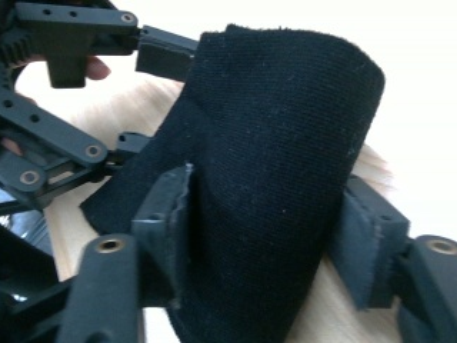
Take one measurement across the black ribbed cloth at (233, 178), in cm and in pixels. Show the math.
Physical size ≈ 6.3 cm
Edges: (149, 144), (335, 220)
Apparent size = √((335 − 149)² + (220 − 144)²) = 201 px
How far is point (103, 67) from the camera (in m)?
0.172
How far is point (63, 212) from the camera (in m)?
0.191
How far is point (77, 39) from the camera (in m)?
0.140
